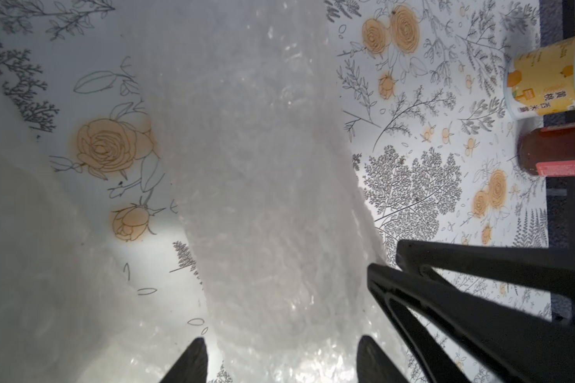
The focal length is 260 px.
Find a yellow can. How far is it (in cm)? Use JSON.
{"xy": [553, 82], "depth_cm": 28.2}
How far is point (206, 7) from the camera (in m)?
0.16
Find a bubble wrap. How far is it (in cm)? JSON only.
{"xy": [227, 30], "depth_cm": 16.3}
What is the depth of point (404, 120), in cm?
23.9
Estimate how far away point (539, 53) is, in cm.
29.4
